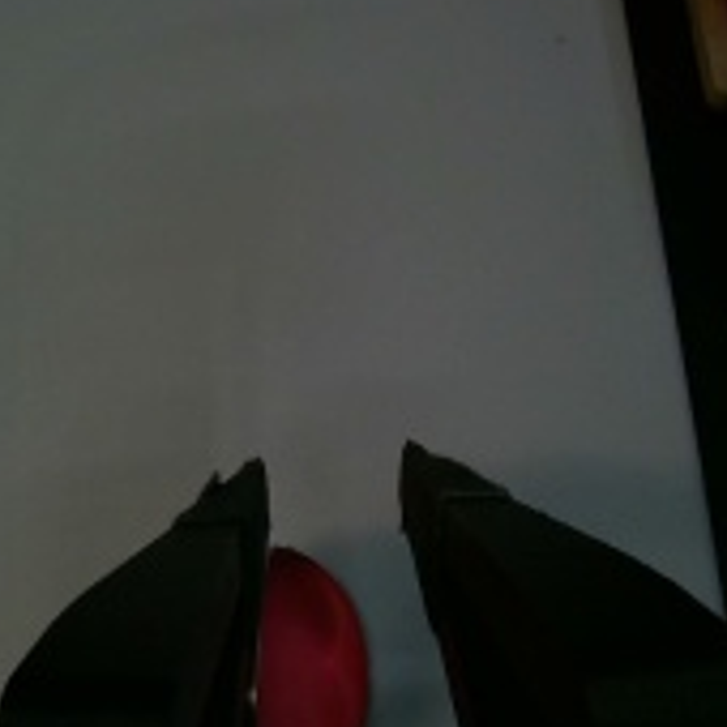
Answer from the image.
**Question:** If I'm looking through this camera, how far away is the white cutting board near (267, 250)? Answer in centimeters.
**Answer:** 23.9

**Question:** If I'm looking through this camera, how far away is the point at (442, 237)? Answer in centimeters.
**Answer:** 23.8

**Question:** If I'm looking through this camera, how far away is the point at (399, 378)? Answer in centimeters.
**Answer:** 22.8

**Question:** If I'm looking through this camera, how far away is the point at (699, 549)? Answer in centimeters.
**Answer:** 21.4

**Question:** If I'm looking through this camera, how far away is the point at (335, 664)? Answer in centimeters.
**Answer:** 19.1

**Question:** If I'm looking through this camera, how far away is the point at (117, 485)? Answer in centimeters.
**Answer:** 22.4

